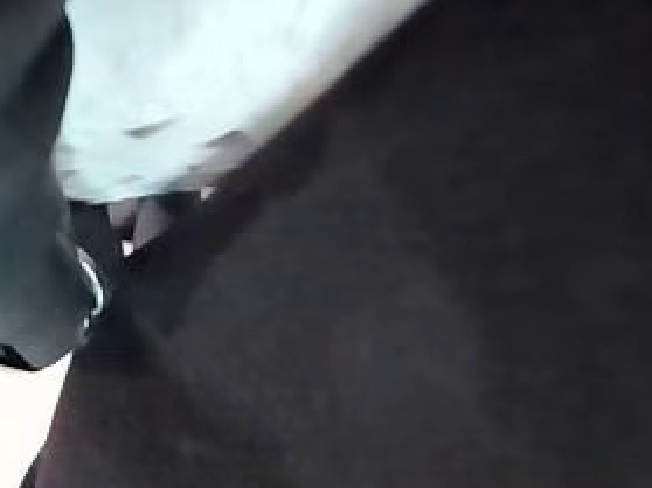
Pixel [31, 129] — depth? 6.2 cm.
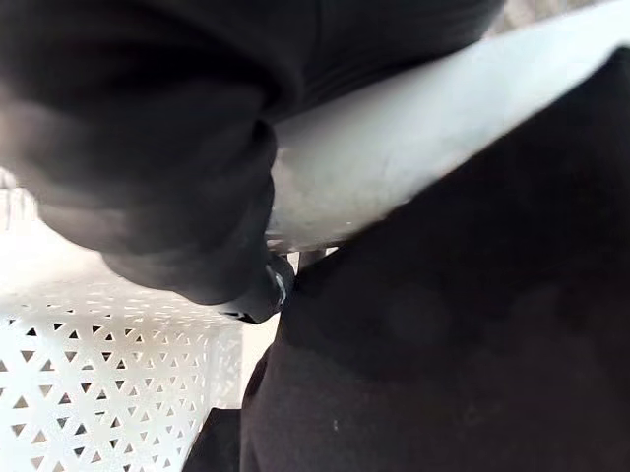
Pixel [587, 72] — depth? 7.1 cm.
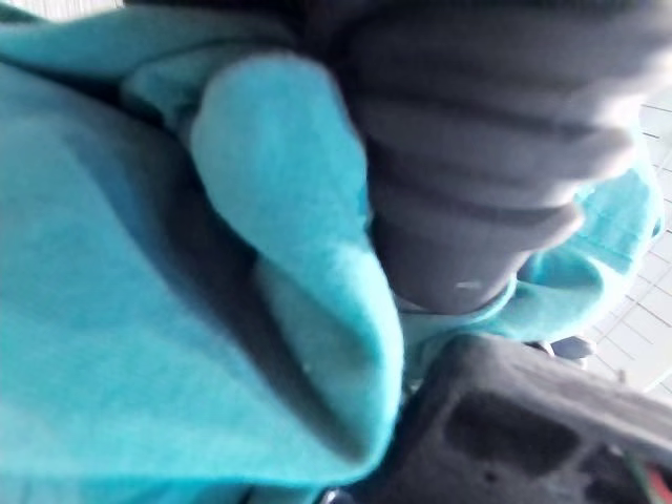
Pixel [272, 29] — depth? 6.1 cm.
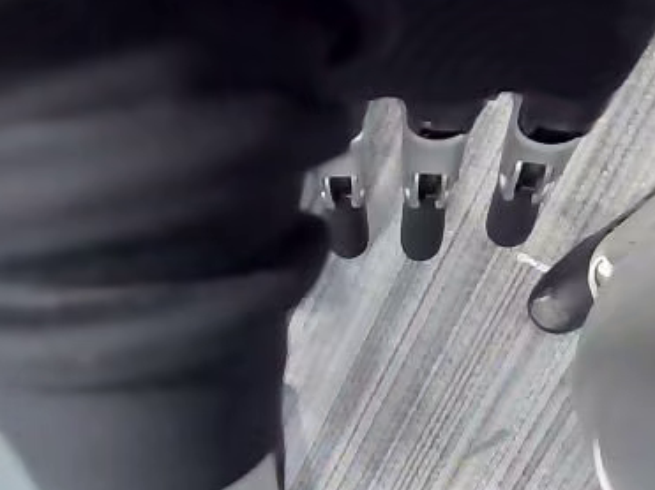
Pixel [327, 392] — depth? 61.8 cm.
